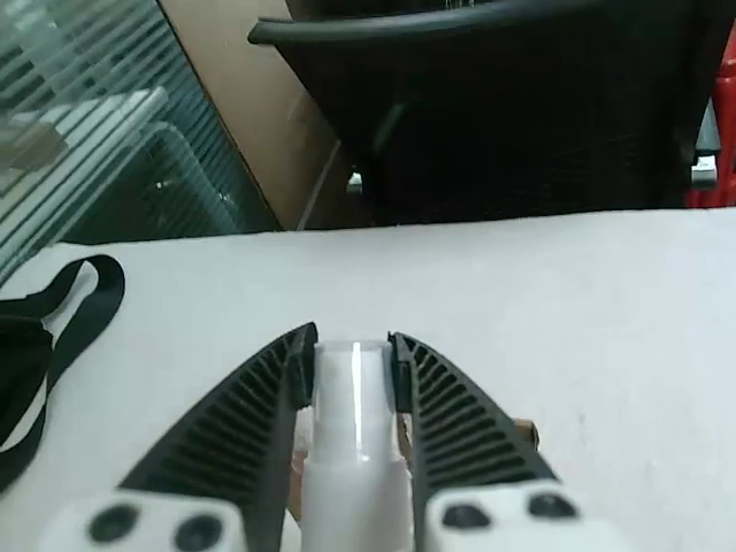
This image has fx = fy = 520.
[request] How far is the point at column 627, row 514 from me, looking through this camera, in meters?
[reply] 0.330m
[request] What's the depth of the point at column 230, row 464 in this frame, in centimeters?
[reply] 9.0cm
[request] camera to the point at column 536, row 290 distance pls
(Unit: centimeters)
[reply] 48.4cm
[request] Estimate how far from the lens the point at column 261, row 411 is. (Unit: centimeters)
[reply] 10.5cm
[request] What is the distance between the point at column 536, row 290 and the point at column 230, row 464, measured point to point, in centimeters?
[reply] 43.1cm
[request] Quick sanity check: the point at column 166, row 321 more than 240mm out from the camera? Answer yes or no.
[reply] yes
